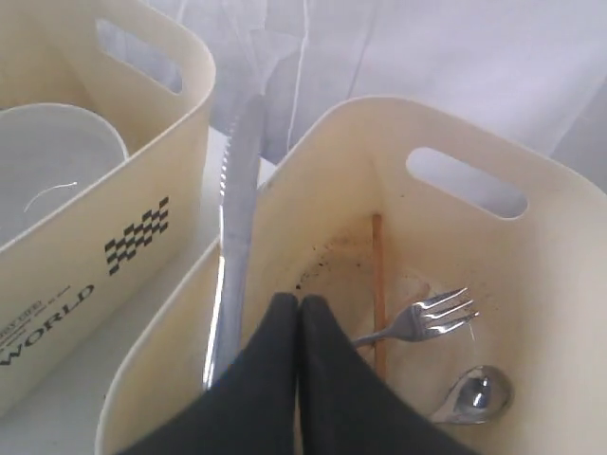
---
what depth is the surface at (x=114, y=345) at ~30.7cm
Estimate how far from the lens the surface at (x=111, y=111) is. ~38.1cm
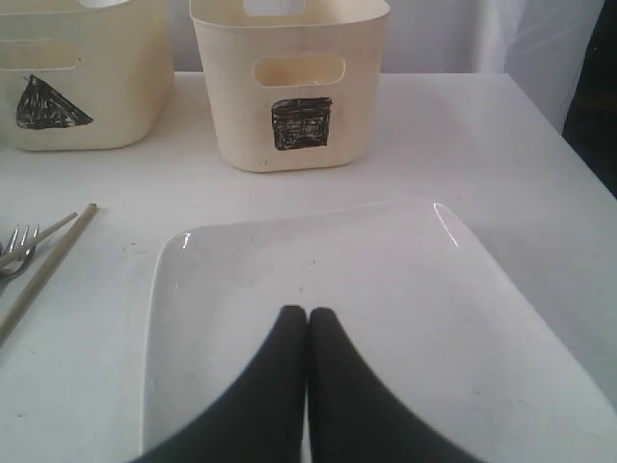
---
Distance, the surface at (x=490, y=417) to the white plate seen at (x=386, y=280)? ~11.9cm
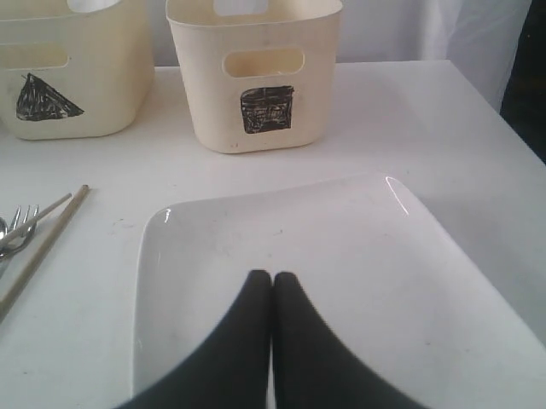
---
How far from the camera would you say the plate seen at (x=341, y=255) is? ~35.5cm
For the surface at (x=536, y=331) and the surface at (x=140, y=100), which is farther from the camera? the surface at (x=140, y=100)
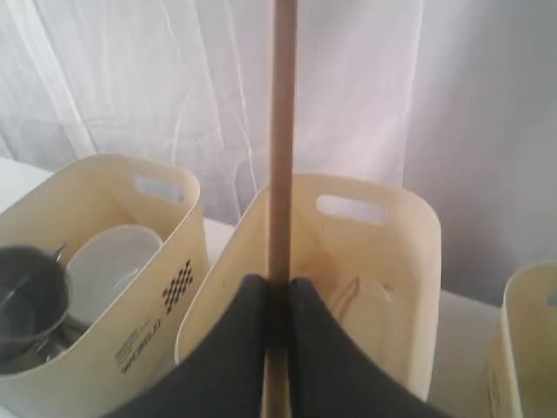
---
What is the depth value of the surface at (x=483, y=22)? ~37.6cm
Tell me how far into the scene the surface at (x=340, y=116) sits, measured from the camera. ~50.2cm
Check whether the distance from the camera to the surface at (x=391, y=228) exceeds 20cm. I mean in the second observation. yes
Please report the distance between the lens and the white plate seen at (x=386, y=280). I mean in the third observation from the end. ~36.4cm
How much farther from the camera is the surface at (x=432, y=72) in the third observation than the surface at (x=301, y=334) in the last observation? 58.9cm
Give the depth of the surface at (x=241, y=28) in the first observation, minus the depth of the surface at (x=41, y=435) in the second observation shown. 16.4cm
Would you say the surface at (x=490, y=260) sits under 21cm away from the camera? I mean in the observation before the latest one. no
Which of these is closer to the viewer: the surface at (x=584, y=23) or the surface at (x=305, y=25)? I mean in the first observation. the surface at (x=584, y=23)
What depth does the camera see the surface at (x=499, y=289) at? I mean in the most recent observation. ~54.7cm
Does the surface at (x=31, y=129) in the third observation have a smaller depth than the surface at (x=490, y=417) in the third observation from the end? no
